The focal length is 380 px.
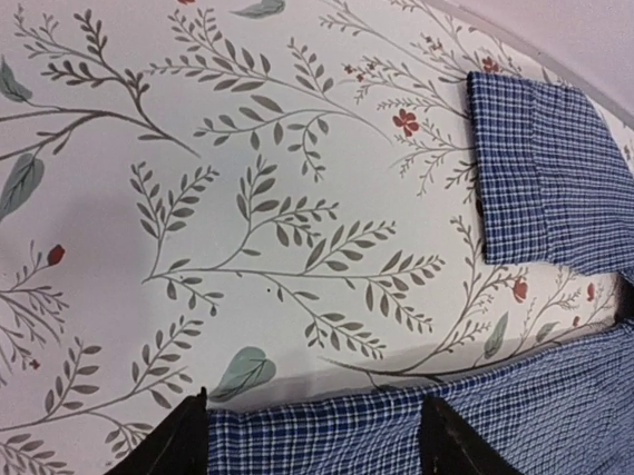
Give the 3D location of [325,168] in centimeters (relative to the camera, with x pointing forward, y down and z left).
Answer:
(16.5, -3.0, -0.4)

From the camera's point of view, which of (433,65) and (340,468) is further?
(433,65)

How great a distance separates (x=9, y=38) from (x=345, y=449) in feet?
0.785

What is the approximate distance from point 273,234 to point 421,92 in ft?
0.368

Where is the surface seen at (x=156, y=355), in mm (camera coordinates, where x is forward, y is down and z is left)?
(135, 46, 62)

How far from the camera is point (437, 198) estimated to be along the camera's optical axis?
19.0cm

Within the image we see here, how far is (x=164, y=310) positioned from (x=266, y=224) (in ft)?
0.178

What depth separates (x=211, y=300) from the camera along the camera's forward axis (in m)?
0.144

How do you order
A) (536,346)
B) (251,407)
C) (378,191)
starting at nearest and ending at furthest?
(251,407)
(378,191)
(536,346)

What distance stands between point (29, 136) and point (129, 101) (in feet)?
0.146

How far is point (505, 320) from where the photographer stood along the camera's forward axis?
0.208 metres

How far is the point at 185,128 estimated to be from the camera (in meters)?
0.142

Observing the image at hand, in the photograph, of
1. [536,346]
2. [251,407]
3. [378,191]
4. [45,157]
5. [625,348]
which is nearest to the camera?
[45,157]

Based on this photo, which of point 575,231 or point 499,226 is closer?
point 499,226

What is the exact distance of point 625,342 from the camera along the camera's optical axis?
27.0 cm

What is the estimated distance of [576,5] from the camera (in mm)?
190

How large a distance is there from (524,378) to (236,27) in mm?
265

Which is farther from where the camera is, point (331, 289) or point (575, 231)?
point (575, 231)

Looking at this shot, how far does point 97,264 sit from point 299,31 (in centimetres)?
13.7

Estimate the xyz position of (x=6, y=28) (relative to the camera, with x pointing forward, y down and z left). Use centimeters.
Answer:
(11.0, -9.1, 13.7)

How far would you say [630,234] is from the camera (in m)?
0.263

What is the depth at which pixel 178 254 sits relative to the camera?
14.0 cm

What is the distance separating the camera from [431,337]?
0.185 meters
